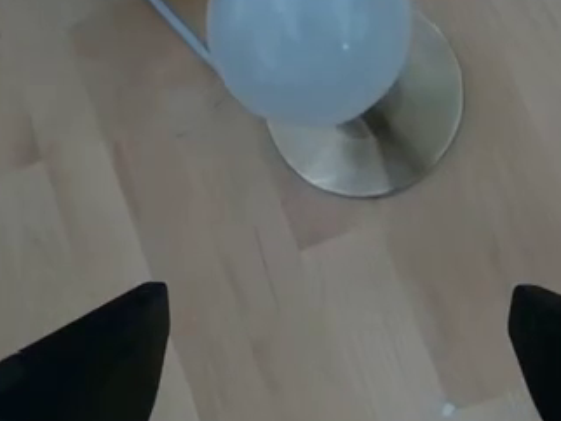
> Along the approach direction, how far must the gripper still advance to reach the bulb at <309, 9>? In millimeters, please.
Roughly 66 millimeters ahead of the tips.
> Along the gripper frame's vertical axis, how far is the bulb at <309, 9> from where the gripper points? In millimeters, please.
Move 52 millimeters up.
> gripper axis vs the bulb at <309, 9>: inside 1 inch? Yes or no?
No
